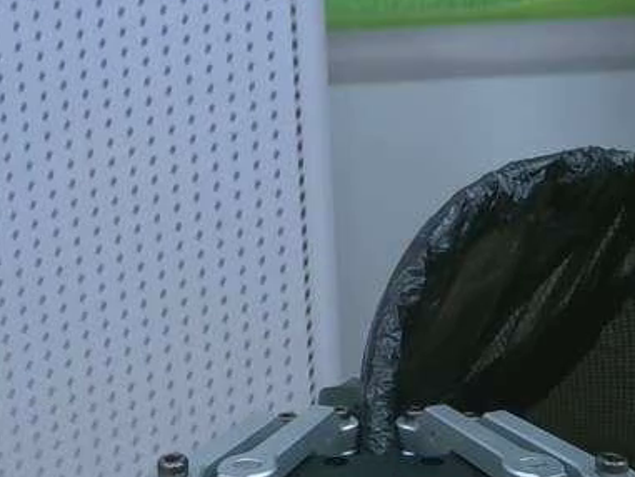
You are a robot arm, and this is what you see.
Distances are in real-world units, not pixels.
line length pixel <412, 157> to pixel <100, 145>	62.6 cm
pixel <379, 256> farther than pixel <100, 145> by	54.3 cm
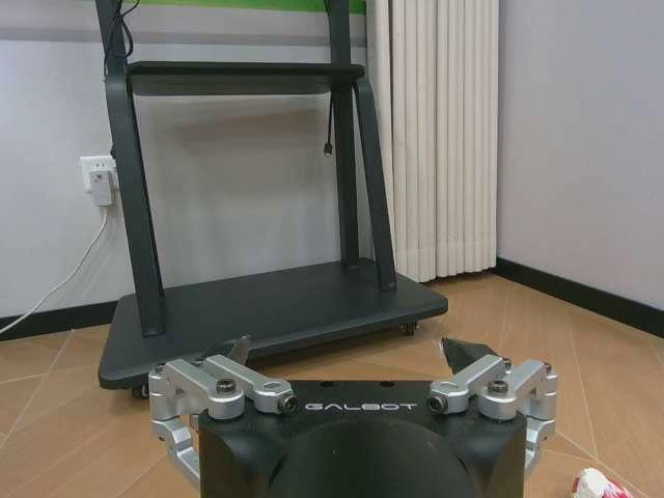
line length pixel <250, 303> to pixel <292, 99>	57.9 cm
